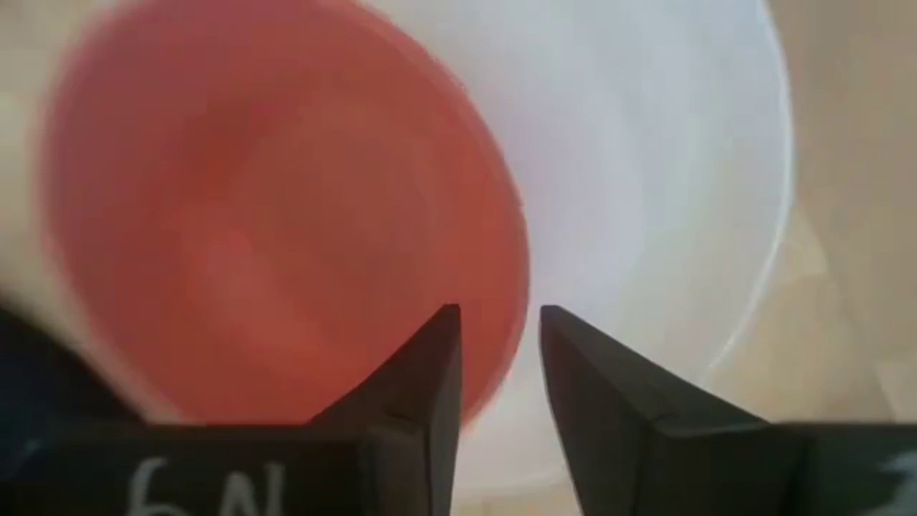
Q: sideways move needed to align with the bowl at 272,215?
A: left by 86mm
Q: How far ahead of the fingertips is the bowl at 272,215, measured along the gripper's pointing direction?
A: around 90mm
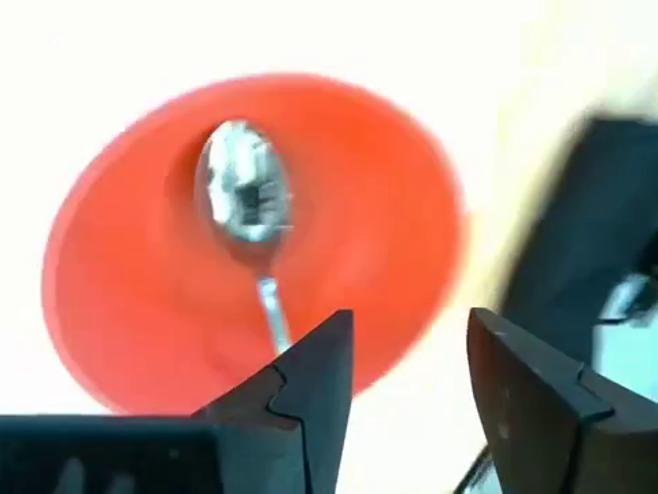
Q: sideways move needed to align with the spoon at 246,192?
A: left by 60mm
Q: How far ahead of the fingertips is the spoon at 246,192, measured along the gripper's pointing direction?
A: around 77mm
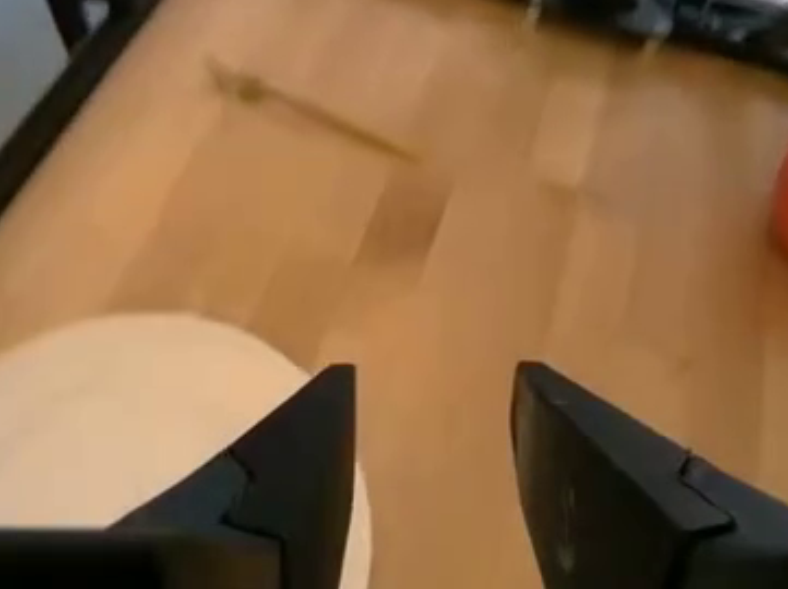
Q: sideways move needed to align with the plate at 84,457?
A: left by 178mm
Q: How far ahead of the fingertips is the plate at 84,457, measured along the gripper's pointing direction?
A: around 251mm
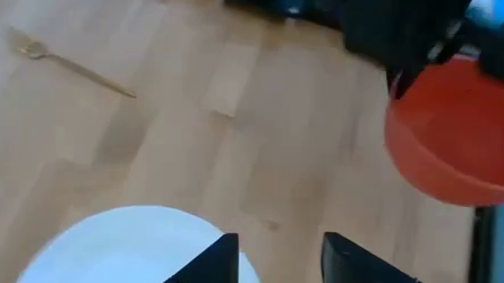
Q: sideways move needed to align with the bowl at 481,128?
A: right by 217mm
Q: How far ahead of the fingertips is the bowl at 481,128, measured along the gripper's pointing direction?
A: around 246mm
